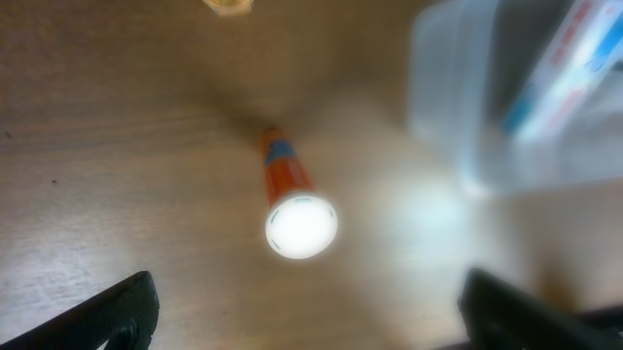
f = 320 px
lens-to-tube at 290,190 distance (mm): 154
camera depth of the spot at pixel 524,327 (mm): 69
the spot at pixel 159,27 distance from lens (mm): 227
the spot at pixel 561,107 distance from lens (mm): 262
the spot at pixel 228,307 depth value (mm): 325
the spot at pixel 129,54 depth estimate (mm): 229
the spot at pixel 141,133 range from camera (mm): 248
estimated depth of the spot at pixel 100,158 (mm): 248
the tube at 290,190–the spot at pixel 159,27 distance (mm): 168
